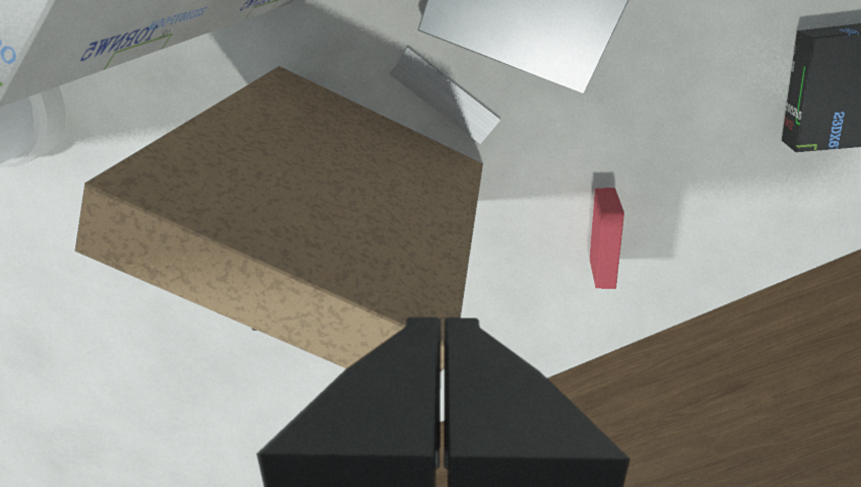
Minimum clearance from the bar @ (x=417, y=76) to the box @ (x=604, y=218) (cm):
7.2 centimetres
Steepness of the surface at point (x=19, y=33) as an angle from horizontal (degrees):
0 deg
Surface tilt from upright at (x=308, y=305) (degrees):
90 deg
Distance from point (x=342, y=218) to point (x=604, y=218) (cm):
16.0 centimetres
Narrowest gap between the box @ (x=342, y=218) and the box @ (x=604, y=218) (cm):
7.0 centimetres
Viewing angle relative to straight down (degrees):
30 deg
